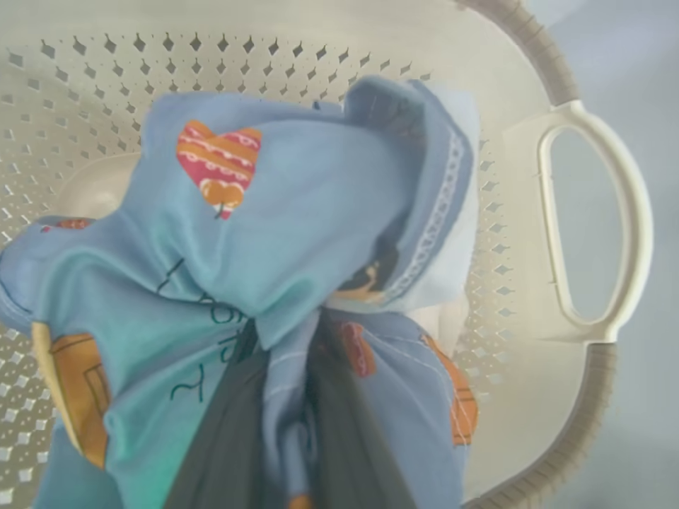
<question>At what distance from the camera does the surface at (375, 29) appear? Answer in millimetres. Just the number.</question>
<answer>165</answer>
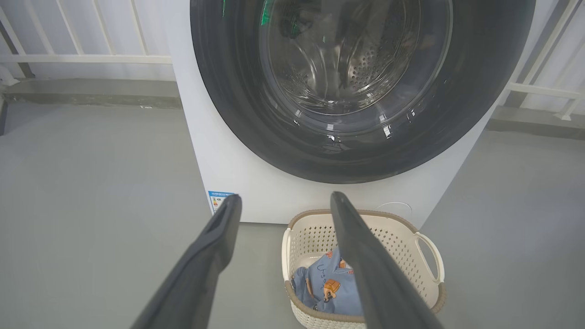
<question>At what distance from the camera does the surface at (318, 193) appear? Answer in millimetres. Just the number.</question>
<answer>525</answer>
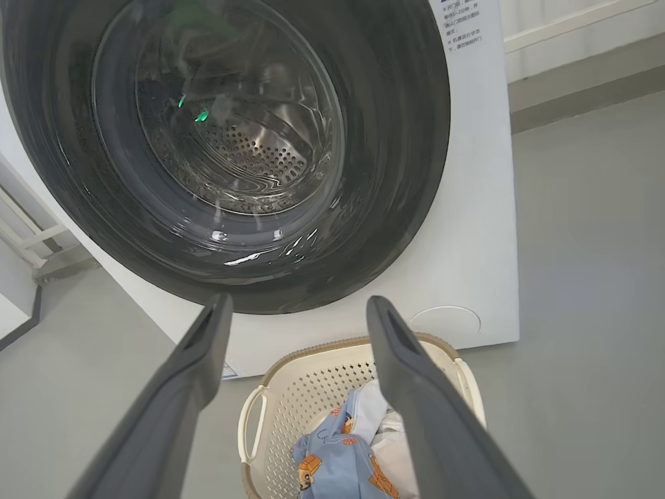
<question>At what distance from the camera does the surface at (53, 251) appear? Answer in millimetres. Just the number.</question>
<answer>1393</answer>
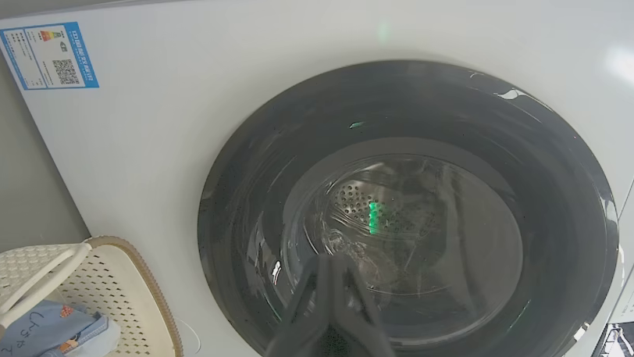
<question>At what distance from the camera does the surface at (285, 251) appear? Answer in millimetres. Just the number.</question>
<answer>479</answer>
